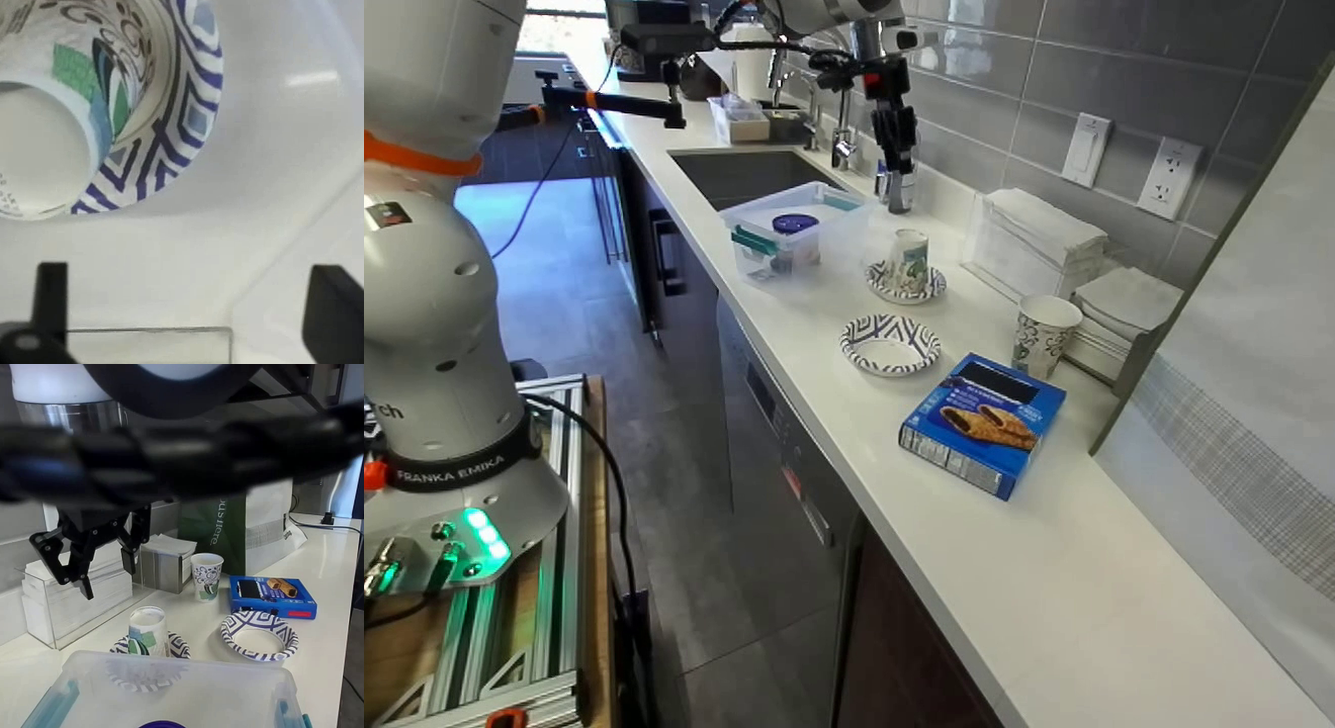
Query: Work out how far the spot at <197, 323> is from the camera's viewpoint. Use inches. Roughly is fine.
Result: 17in
Query: How much more remote from the camera is the spot at <135, 146> than the paper cup at <25, 146> (inches)? Roughly is fine.
Result: 4in
Query: What's the camera's distance to the spot at <232, 75> (inches)? Roughly is fine.
Result: 14in
Query: Is it the case that the spot at <9, 287> is closer to the camera than the spot at <82, 183>?
Result: no
Query: Please tell me whether the spot at <223, 281> or the spot at <332, 86> is farther from the camera.
Result: the spot at <223, 281>
Query: Next, the distance between the paper cup at <25, 146> and the spot at <135, 146>. Use inches. Roughly is fine.
Result: 5in
